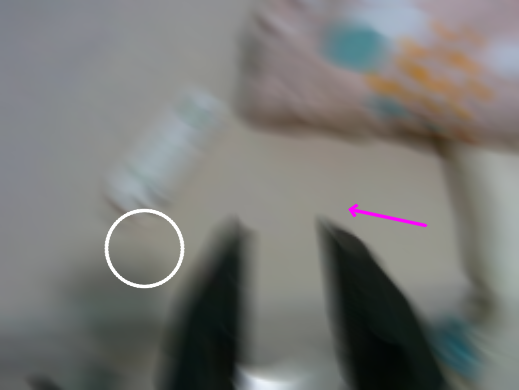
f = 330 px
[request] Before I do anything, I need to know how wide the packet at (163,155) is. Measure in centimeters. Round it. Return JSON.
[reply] {"value_cm": 5}
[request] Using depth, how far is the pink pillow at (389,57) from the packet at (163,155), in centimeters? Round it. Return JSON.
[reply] {"value_cm": 24}
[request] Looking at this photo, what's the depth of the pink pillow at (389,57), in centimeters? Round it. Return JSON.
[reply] {"value_cm": 31}
